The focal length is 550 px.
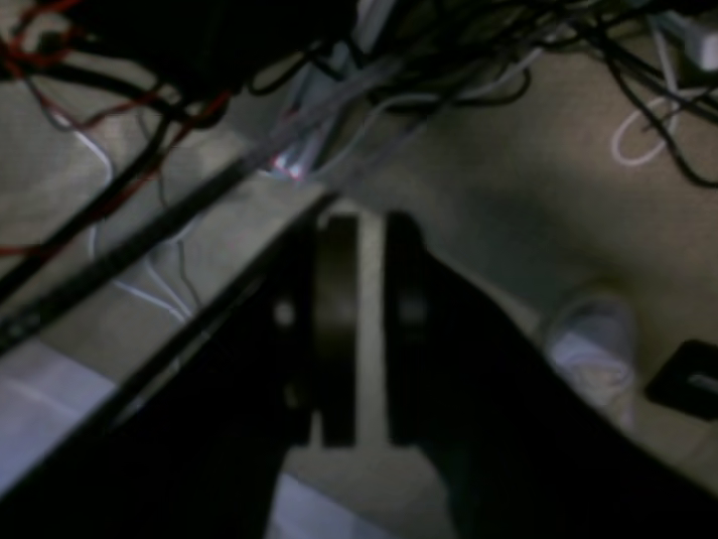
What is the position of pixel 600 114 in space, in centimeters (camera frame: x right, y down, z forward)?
(31.3, -20.0, 71.7)

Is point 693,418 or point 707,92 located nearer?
point 707,92

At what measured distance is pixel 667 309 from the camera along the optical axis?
32.88 inches

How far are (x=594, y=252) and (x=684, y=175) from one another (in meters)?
0.155

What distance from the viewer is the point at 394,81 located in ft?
2.347

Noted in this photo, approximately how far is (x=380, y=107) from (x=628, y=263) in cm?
43.0

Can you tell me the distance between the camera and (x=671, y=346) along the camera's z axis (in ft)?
2.842

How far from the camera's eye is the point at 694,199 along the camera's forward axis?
741 mm

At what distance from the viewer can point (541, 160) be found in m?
0.767

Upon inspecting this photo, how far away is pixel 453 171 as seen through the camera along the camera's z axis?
805 mm

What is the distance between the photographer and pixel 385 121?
30.39 inches

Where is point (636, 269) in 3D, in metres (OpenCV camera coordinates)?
(0.412, 0.001, 0.814)

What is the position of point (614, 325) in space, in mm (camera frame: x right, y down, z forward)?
(384, 85, 822)

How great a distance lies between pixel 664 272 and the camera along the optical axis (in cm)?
80.6

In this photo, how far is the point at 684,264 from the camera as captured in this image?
2.599ft

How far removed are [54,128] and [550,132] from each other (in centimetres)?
75.2

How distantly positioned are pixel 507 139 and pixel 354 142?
0.691 ft

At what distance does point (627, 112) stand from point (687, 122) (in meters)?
0.073

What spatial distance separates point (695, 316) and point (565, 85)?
41.3 centimetres
